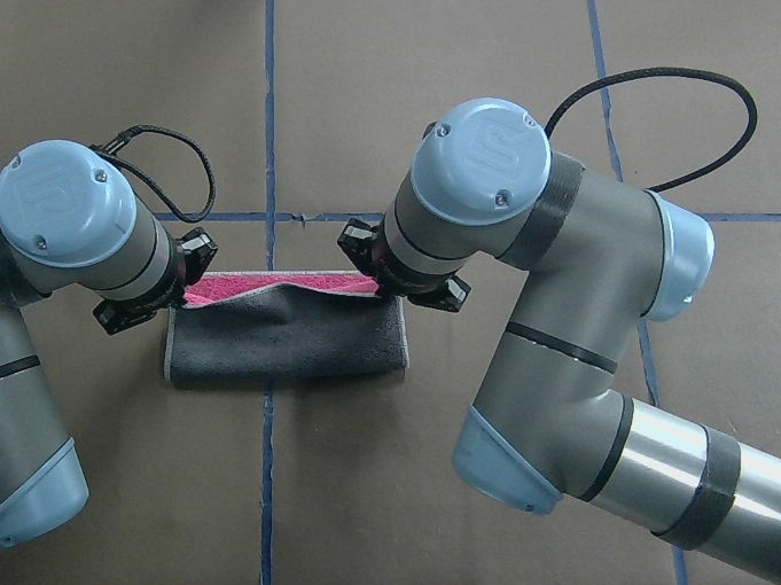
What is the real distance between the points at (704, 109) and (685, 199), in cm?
12.8
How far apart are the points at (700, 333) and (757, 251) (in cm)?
12.6
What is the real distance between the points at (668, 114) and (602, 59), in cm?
10.4
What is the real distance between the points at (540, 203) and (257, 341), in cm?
39.6
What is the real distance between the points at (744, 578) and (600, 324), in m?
0.434
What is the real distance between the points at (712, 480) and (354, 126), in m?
0.582
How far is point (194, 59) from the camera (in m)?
0.972
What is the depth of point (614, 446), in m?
0.496
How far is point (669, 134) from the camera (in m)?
0.937
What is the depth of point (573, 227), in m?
0.498
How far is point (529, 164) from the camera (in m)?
0.479
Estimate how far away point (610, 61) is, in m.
0.976
